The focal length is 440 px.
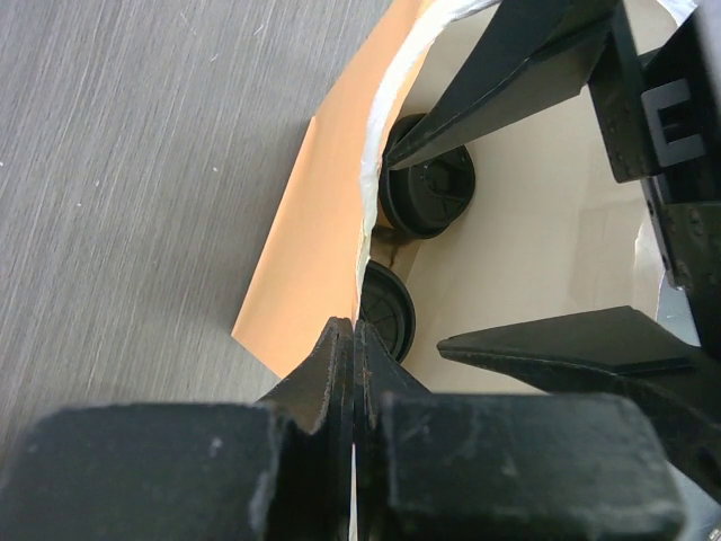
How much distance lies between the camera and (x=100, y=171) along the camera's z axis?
1.147ft

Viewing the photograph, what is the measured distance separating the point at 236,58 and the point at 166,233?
6.49 inches

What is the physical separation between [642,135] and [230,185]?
327 mm

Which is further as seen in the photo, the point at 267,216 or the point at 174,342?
the point at 267,216

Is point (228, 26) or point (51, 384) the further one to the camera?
point (228, 26)

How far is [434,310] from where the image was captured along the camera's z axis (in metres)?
0.322

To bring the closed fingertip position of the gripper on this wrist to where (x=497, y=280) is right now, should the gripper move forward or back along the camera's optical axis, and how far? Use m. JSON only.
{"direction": "forward", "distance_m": 0.135}

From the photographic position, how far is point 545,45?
11.1cm

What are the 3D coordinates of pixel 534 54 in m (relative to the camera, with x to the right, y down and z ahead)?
(0.045, -0.057, 0.114)

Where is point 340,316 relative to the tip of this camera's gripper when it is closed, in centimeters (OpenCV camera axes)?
(-0.4, -0.3, 0.5)

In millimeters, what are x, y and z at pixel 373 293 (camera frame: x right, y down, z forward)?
(8, 14, 291)

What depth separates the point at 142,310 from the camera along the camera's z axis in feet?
1.182

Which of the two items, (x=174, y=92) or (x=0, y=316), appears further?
(x=174, y=92)

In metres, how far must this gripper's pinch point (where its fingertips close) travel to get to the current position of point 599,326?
0.084

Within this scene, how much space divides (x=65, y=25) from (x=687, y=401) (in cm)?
44.7

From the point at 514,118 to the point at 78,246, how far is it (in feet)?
1.101

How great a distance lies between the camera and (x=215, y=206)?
0.379 meters

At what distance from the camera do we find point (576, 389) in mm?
131

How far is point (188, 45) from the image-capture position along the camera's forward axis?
1.216 feet

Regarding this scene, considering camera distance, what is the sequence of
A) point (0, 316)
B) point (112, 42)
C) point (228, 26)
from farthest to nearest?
point (228, 26) > point (112, 42) > point (0, 316)

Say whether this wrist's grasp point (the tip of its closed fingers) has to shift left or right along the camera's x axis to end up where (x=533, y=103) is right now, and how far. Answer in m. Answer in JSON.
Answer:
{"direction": "right", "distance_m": 0.062}

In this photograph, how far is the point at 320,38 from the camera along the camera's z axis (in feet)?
1.340

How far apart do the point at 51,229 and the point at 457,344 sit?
0.328 meters

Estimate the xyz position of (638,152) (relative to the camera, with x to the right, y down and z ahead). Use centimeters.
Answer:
(7.9, -3.4, 12.5)

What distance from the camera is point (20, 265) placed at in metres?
0.332

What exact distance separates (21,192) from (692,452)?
0.418m

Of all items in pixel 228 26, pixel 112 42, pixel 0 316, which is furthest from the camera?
pixel 228 26
